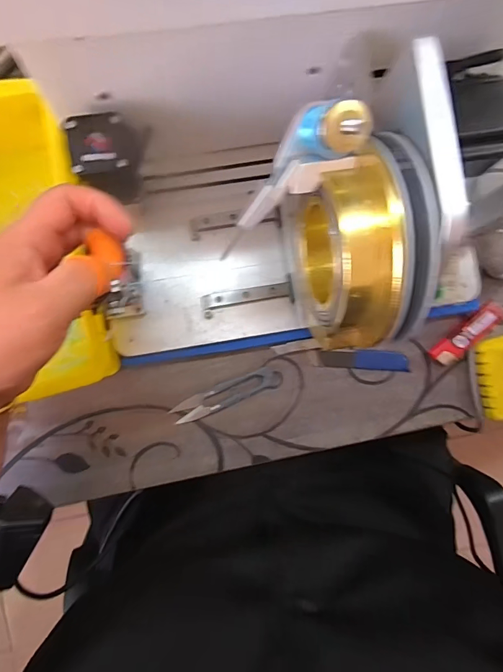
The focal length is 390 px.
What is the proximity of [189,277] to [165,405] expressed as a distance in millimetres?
126

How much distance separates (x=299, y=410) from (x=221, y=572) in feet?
0.598

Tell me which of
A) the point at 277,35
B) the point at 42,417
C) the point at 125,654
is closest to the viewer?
the point at 125,654

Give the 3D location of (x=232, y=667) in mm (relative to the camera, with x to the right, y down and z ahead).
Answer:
(-9, 165, 188)

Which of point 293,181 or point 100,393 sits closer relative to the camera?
point 293,181

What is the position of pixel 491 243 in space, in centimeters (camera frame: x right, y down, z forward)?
(22.3, -8.5, 37.9)

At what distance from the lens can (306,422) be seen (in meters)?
0.390

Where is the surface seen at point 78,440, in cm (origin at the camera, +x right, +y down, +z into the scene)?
(-16.7, 10.1, 36.9)

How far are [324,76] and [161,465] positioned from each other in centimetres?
35.4

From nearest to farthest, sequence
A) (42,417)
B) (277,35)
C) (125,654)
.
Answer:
(125,654) → (277,35) → (42,417)

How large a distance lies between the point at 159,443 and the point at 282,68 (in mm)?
329

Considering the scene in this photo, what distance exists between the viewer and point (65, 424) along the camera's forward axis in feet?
1.205

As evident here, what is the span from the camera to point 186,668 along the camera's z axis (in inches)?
7.46

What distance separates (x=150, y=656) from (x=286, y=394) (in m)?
0.238

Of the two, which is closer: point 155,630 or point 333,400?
point 155,630

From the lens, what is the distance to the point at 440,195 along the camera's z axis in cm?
18.9

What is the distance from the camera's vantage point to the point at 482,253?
0.393 meters

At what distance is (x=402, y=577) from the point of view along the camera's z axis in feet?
0.734

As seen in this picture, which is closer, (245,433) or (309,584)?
(309,584)

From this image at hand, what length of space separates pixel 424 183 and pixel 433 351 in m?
0.245

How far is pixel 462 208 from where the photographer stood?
0.625ft

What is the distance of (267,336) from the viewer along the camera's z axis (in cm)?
37.9

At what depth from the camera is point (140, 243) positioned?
36.3 cm
